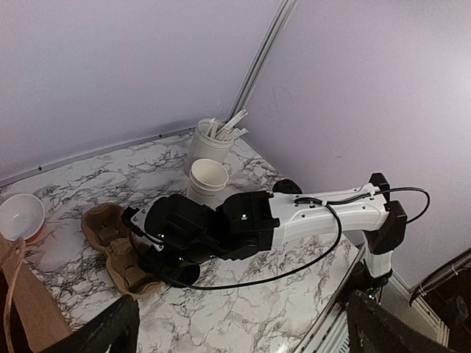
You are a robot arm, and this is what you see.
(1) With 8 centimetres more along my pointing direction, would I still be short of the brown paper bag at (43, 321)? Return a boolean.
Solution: False
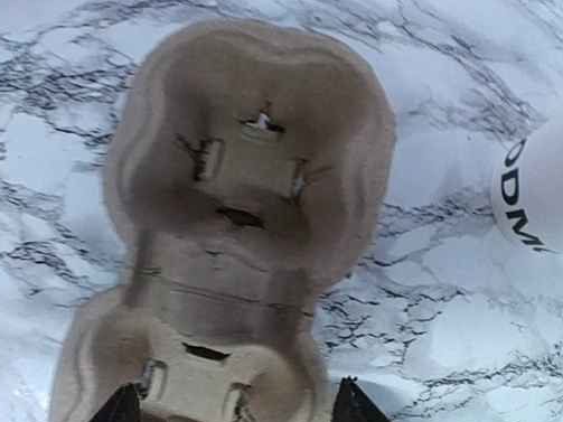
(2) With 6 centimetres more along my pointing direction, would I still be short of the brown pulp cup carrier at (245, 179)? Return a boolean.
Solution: True
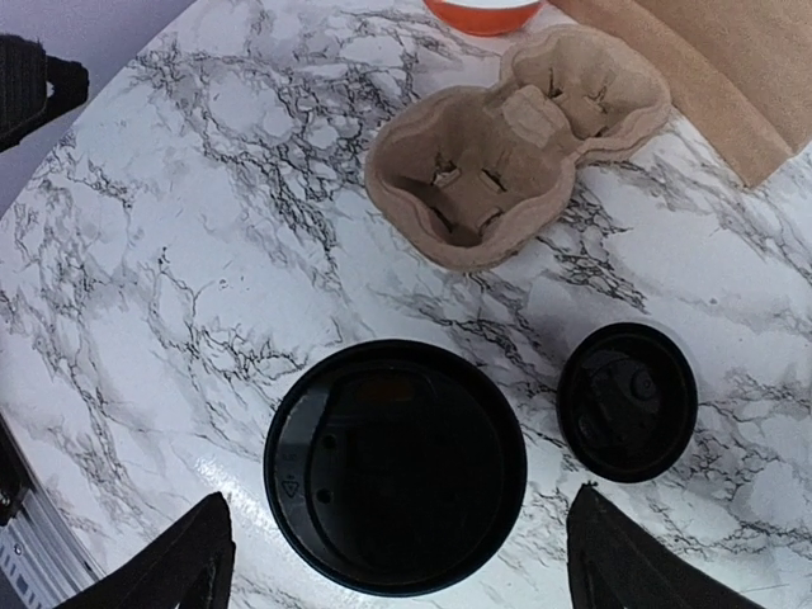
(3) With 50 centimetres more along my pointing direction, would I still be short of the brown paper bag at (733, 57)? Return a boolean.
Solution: False
